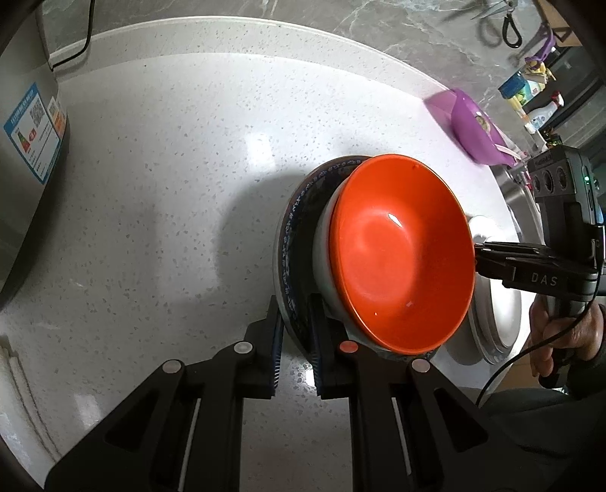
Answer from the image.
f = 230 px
range to the white speckled counter located at column 170, row 170 (m) = 0.181
the spot at pixel column 315, row 324 depth estimate (m) = 0.097
distance camera to the dark blue-patterned plate located at column 299, row 226 (m) = 0.132
line length the white speckled counter located at column 170, row 170 to the spot at pixel column 315, row 324 (m) = 0.183
camera range to the glossy orange bowl located at column 401, row 257 (m) = 0.170
the spot at pixel column 391, row 379 range from camera (m) = 0.065
the spot at pixel column 326, row 267 or the spot at pixel column 419, row 403 in front = spot at pixel column 419, row 403
